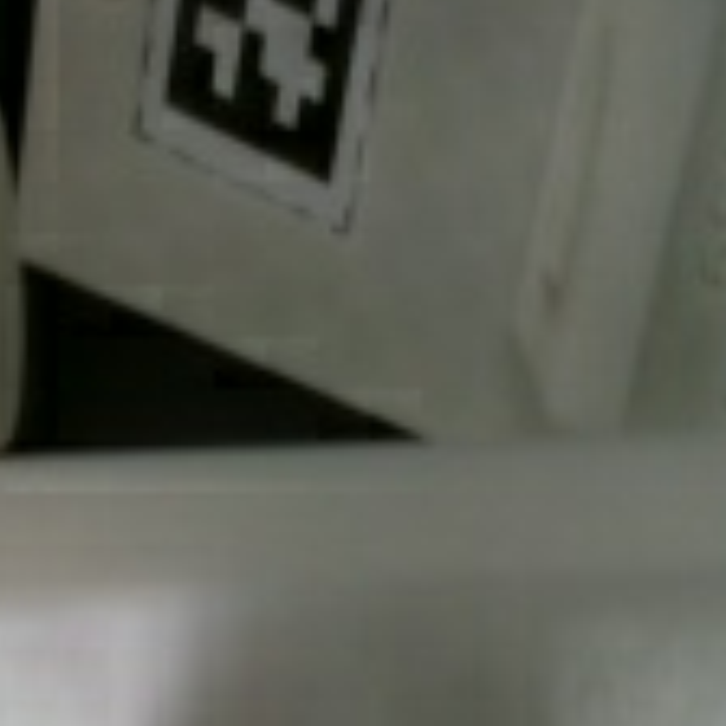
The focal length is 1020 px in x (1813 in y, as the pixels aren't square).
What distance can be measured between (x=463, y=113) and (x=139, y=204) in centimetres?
3.8

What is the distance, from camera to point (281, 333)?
0.122 meters

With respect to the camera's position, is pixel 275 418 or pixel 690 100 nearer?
pixel 690 100

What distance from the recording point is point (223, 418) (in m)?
0.135

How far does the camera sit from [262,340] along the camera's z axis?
0.122 meters

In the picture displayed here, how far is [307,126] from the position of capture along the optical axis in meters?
0.118

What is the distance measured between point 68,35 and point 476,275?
5.0 cm

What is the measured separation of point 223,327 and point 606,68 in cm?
4.6

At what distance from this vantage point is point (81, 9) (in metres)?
0.112

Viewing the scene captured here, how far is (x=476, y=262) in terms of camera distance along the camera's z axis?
0.123m

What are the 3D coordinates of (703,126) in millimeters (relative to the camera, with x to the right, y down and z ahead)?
(39, -15, 122)

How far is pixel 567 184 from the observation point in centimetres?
11.4

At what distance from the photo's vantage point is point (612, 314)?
0.108 m

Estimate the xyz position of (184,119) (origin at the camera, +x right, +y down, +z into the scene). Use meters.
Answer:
(-0.020, -0.016, 0.116)

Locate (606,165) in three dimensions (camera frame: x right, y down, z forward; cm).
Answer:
(2.4, -1.1, 10.6)

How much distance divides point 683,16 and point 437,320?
0.035 metres

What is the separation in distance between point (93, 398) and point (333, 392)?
34 millimetres

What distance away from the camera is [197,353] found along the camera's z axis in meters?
0.134
